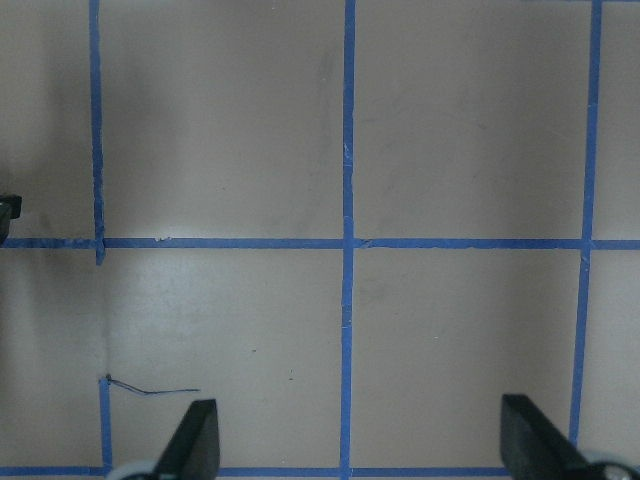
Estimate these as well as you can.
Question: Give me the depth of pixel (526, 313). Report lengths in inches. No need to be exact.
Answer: 19 inches.

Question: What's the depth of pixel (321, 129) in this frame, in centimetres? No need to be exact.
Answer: 45 centimetres.

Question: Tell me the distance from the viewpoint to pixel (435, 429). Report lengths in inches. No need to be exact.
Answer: 19 inches.

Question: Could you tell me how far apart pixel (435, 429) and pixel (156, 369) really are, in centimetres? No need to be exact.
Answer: 30 centimetres.

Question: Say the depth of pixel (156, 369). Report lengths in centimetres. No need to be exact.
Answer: 48 centimetres.

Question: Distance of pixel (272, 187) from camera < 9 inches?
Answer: No.

